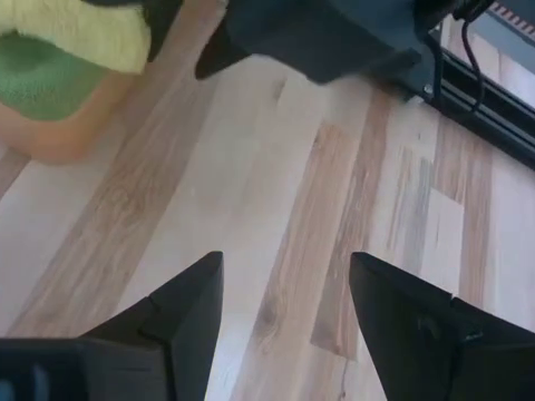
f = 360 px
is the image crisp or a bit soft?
a bit soft and blurry
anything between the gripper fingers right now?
no, they're open and empty
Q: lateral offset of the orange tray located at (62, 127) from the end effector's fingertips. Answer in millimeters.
111 to the left
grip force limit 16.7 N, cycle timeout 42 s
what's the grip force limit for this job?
The grip force limit is 16.7 N.
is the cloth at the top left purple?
no, it's yellow and green
